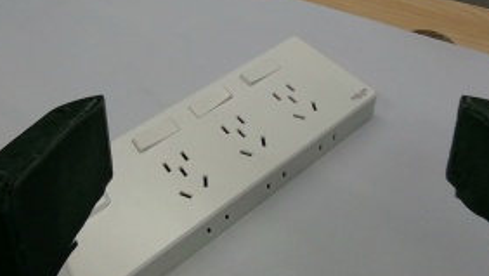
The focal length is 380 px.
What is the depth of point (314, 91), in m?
0.264
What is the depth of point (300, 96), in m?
0.262
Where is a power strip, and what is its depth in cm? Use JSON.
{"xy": [241, 138], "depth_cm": 24.1}
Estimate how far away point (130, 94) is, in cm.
31.1
